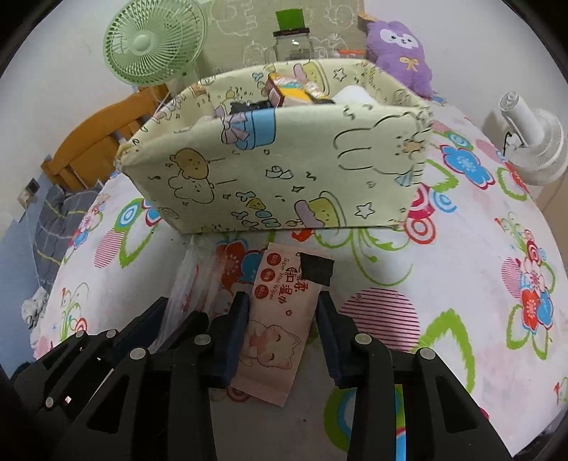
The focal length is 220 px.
Input: what is distance of the flowered bed at column 462, row 284 to the camera
Output: 11.8 centimeters
Input: Can you measure the flowered bed at column 462, row 284 to the pink wipes pack at column 280, row 319?
Output: 13.2 centimeters
Input: Let me check the distance from point column 254, row 152 to point column 320, row 100.
Output: 8.8 centimeters
Input: I'd like to know which is nearer the camera: point column 320, row 100 or the pink wipes pack at column 280, row 319.
Output: The pink wipes pack at column 280, row 319
Input: Would point column 313, row 199 be more than 20 centimeters from the camera in this shot? True or false?
Output: False
